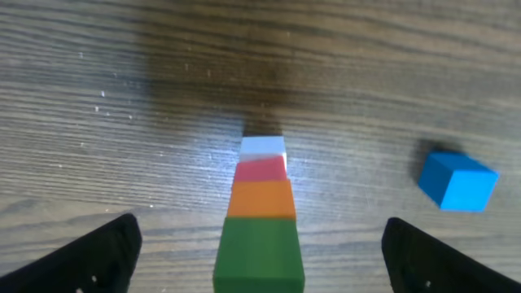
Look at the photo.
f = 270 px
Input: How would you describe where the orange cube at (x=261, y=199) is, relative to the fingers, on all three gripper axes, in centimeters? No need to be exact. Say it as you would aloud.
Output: Zero centimetres right; one centimetre up; one centimetre forward
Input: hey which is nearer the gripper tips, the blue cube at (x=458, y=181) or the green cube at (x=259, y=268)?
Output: The green cube
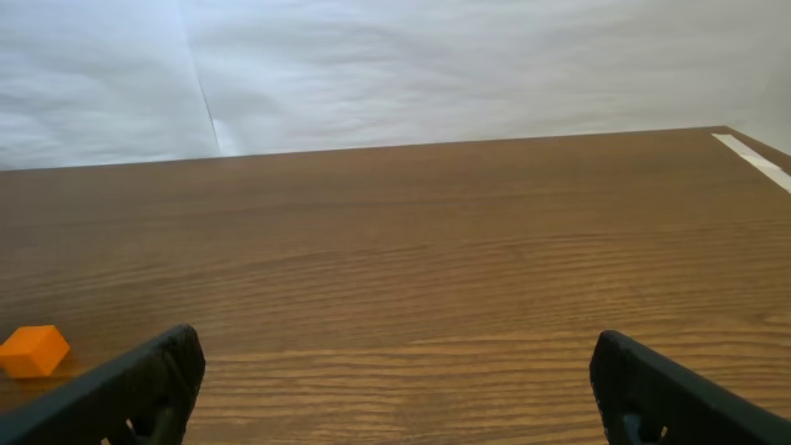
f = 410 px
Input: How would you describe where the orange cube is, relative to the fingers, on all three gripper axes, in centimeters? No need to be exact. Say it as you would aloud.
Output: Twenty-six centimetres left; fourteen centimetres down; thirteen centimetres forward
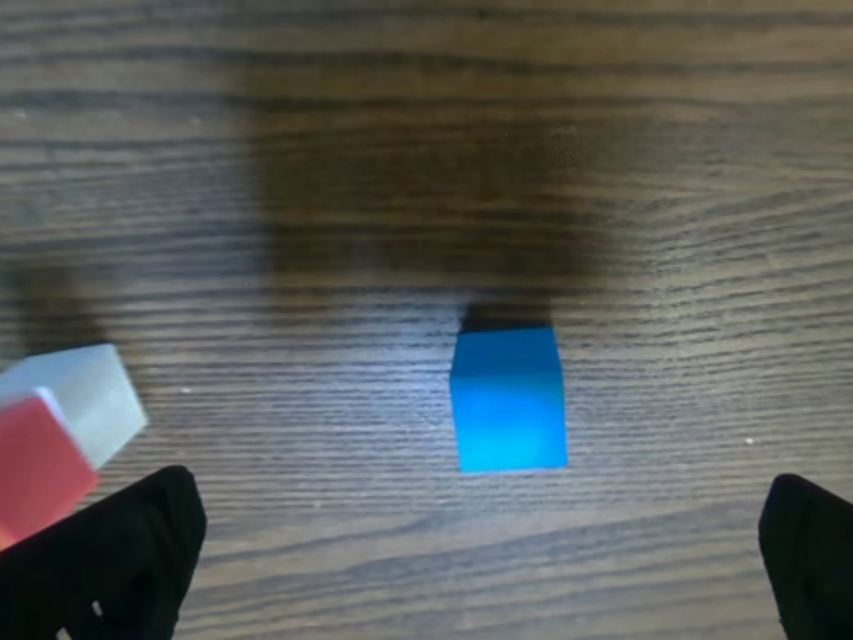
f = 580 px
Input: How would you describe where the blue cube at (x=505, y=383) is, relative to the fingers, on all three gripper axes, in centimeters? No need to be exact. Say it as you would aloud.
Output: One centimetre right; zero centimetres up; four centimetres forward
